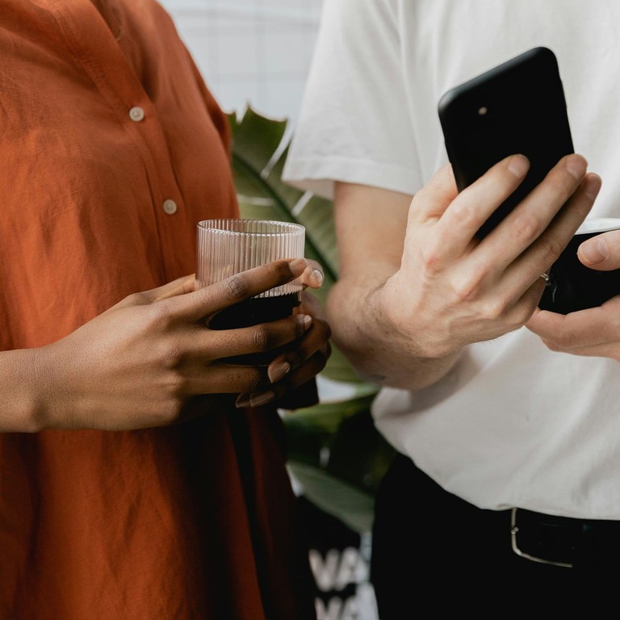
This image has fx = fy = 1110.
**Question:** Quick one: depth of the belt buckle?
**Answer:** 88.6 cm

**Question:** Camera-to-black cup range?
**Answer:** 73.6 cm

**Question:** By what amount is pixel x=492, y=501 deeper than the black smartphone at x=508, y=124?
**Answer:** 23.8 cm

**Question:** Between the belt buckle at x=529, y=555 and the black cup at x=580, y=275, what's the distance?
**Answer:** 26.9 cm

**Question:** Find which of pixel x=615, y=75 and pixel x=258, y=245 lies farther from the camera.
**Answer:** pixel x=615, y=75

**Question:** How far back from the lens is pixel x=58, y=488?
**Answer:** 76.1 cm

